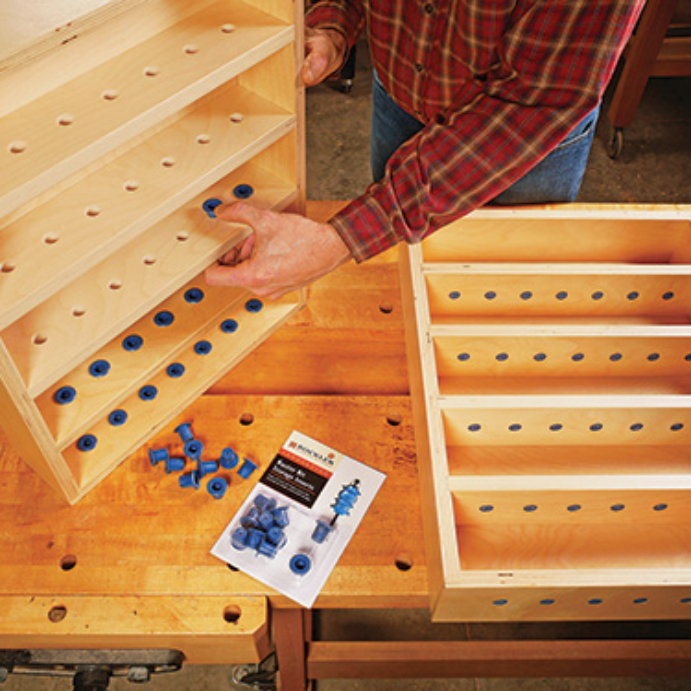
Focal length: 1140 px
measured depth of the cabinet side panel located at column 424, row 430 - 1.367 metres
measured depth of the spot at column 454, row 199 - 1.313 metres
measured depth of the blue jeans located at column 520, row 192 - 1.598 metres
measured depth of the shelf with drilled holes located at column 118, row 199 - 1.226 metres
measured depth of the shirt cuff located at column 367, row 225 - 1.333 metres
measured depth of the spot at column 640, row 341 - 1.450 metres
